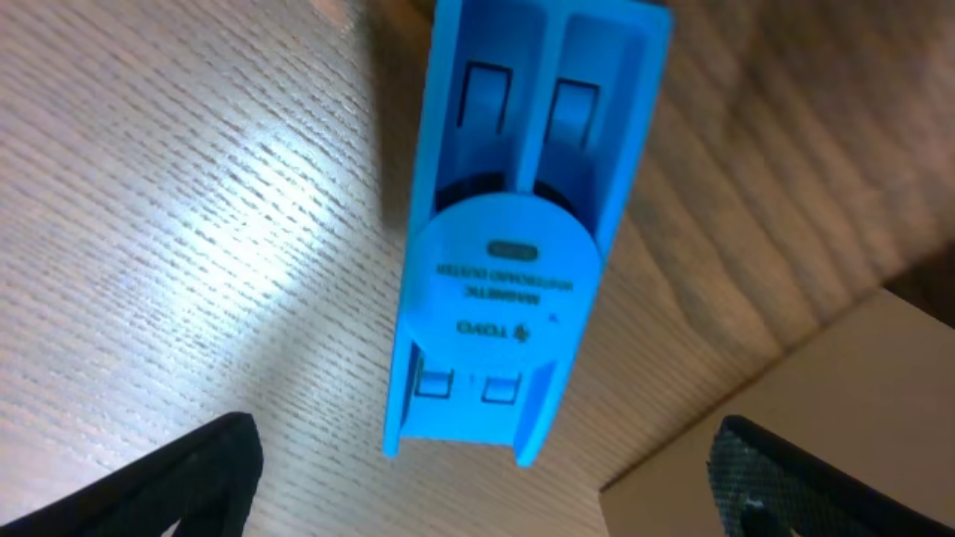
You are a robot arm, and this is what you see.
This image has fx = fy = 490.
Which direction, left or right, aligns the end effector with the blue whiteboard duster at 545,67? Format: JSON
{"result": "right"}
Figure out if the end effector must move up or down in its own image frame to point at the blue whiteboard duster at 545,67. Format: JSON
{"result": "up"}
What distance along the pointing axis separates the jaws from the blue whiteboard duster at 545,67 in centimeters? Round it. Format: JSON
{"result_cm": 5}
